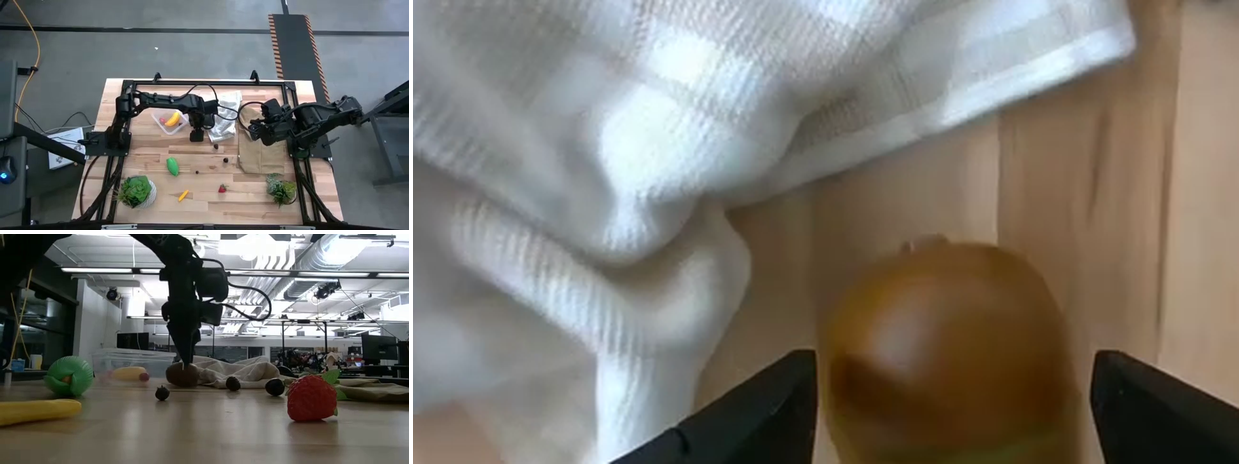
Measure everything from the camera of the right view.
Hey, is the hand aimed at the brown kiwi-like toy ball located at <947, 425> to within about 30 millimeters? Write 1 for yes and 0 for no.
1
